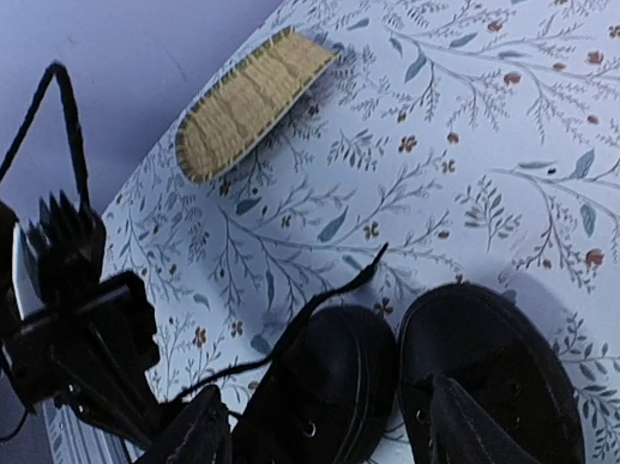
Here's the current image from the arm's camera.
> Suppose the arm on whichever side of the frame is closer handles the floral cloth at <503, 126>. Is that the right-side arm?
yes
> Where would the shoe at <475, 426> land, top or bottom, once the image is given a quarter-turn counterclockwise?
top
